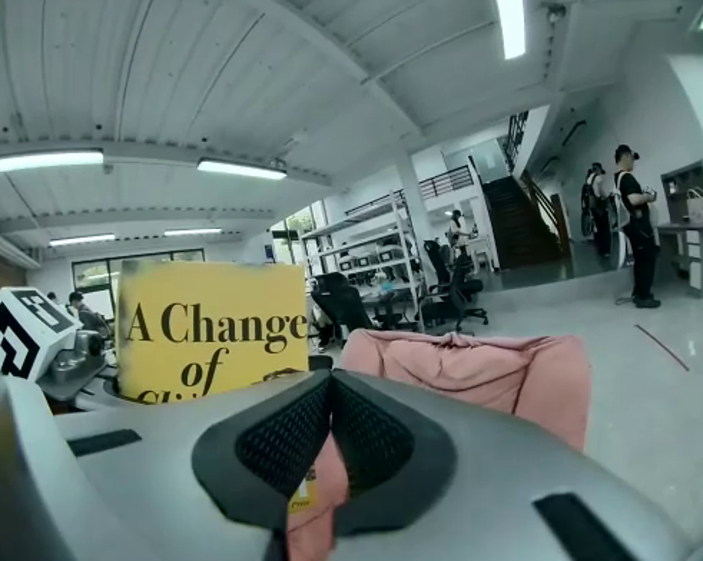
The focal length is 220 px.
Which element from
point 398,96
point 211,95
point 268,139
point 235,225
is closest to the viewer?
point 211,95

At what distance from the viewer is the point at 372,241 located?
3142 millimetres

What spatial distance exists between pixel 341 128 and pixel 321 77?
0.913 metres

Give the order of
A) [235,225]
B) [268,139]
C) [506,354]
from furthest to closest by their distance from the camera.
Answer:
[235,225] > [268,139] > [506,354]

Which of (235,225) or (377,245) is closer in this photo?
(377,245)

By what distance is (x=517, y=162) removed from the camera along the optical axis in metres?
4.268

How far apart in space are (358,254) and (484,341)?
10.118ft

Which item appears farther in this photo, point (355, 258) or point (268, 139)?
point (355, 258)

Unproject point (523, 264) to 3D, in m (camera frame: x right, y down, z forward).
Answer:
(3.542, -0.274, 3.857)

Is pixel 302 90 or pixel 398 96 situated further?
pixel 398 96

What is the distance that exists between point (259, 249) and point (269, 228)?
1.893ft

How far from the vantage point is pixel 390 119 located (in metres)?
2.417

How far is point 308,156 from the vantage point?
2917 millimetres

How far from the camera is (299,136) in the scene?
2044 millimetres

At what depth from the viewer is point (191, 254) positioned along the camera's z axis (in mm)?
4456

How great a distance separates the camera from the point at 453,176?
4.535 metres

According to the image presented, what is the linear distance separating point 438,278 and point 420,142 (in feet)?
6.627

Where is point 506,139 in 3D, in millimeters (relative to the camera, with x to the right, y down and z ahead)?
(3964, -3413, 4177)

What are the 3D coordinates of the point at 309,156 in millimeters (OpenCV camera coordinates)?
(-614, -1883, 2928)

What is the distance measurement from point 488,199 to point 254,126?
4.934 meters

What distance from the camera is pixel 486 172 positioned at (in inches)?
174.50

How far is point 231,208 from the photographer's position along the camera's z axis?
3.908 meters

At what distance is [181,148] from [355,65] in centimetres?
211.2
